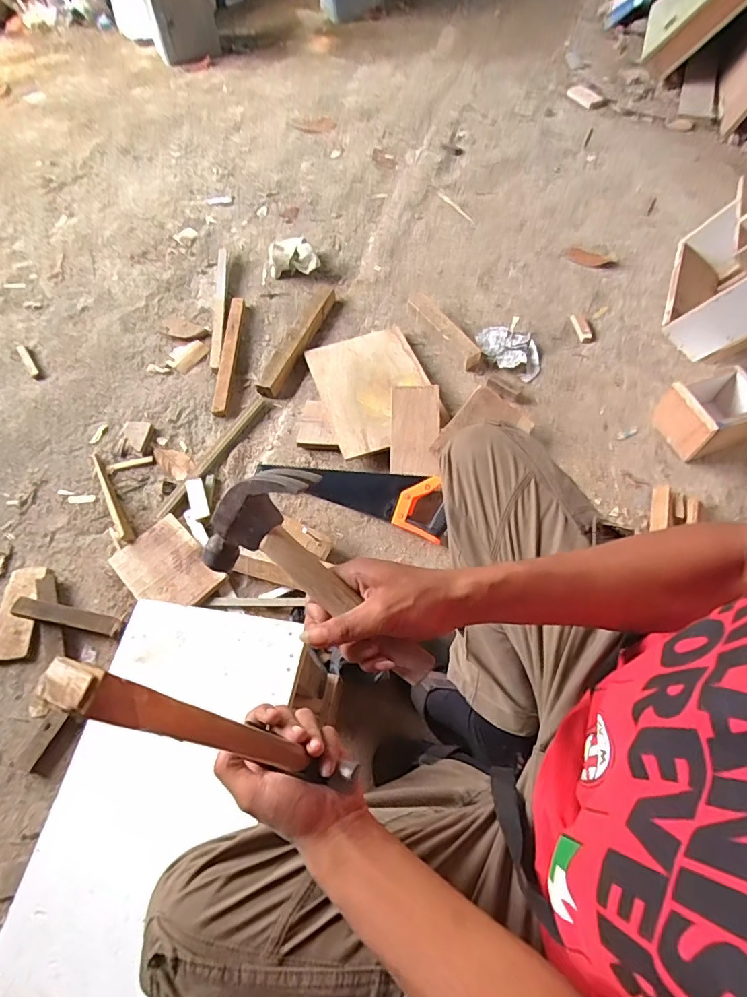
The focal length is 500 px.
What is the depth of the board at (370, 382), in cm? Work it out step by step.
Edges: (346, 339), (387, 449)
True size: about 26.2 cm
Size in the image = sqrt((387 - 346)^2 + (449 - 339)^2) = 117 px
Distance = focal length * true size / size in the image = 500 * 26.2 / 117 = 112.0 cm
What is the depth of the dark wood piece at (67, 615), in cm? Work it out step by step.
Edges: (12, 604), (122, 629)
True size: about 19.8 cm
Size in the image = sqrt((122 - 12)^2 + (629 - 604)^2) = 113 px
Distance = focal length * true size / size in the image = 500 * 19.8 / 113 = 87.6 cm
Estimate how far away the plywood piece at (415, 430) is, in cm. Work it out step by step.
Edges: (416, 386), (413, 475)
True size: about 18.0 cm
Size in the image = sqrt((416 - 413)^2 + (475 - 386)^2) = 89 px
Distance = focal length * true size / size in the image = 500 * 18.0 / 89 = 101.1 cm
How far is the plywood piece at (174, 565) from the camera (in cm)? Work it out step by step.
Edges: (142, 534), (201, 604)
True size: about 17.2 cm
Size in the image = sqrt((201 - 142)^2 + (604 - 534)^2) = 92 px
Distance = focal length * true size / size in the image = 500 * 17.2 / 92 = 93.5 cm
